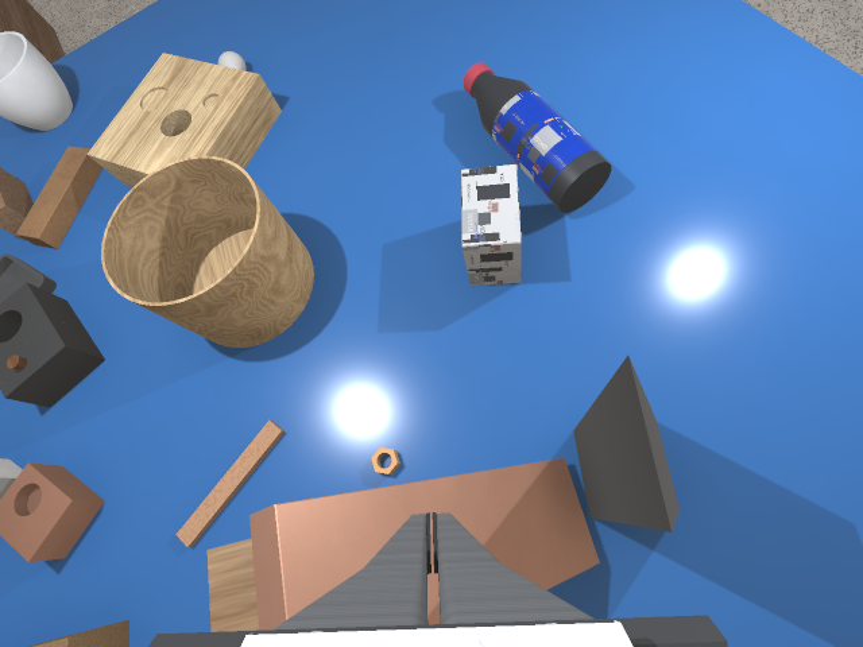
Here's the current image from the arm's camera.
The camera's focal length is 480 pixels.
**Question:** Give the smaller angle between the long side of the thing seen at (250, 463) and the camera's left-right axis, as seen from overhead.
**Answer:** roughly 52 deg

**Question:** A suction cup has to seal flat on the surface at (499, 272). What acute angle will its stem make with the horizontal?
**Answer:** roughly 0 deg

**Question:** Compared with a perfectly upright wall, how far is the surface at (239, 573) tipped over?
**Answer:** roughly 90 deg

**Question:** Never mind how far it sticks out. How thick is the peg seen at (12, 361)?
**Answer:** roughly 0.013 meters

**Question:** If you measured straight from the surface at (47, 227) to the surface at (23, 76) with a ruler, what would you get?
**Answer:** roughly 0.183 meters

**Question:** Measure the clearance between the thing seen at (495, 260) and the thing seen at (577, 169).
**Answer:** roughly 0.023 meters

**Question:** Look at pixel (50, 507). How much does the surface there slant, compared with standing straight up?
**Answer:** roughly 90 deg

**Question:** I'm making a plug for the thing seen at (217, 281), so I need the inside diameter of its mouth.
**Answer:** roughly 0.130 meters

